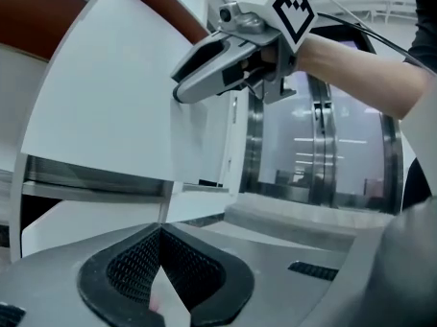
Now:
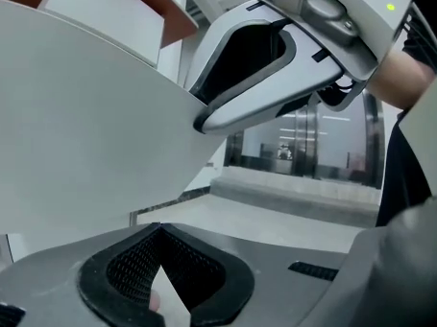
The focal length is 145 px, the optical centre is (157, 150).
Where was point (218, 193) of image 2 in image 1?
[232, 221]
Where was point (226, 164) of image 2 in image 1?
[241, 190]
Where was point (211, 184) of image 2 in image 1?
[226, 211]
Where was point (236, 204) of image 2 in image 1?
[251, 233]
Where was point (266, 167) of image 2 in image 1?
[282, 194]
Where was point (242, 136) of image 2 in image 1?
[259, 161]
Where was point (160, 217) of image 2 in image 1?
hidden
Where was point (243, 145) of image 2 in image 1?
[259, 171]
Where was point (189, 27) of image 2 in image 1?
hidden
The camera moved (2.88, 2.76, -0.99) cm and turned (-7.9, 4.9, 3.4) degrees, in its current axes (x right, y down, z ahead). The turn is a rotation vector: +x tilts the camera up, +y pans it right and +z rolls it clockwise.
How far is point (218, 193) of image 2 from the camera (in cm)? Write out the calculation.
Same point in image 1: (232, 221)
Lens distortion: too large to triangulate
Depth ≈ 141.0 cm
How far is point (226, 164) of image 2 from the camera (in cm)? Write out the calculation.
Same point in image 1: (241, 190)
Lens distortion: too large to triangulate
Depth ≈ 167.9 cm
